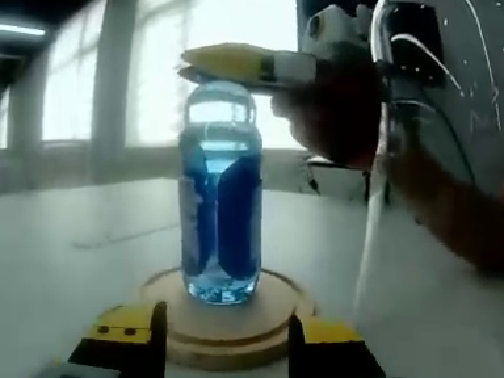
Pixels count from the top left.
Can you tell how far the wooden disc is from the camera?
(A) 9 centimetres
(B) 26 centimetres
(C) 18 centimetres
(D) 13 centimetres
(C)
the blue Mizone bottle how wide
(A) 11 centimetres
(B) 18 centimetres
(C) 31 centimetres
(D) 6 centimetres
(D)
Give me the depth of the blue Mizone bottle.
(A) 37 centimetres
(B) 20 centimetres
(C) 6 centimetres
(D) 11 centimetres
(B)
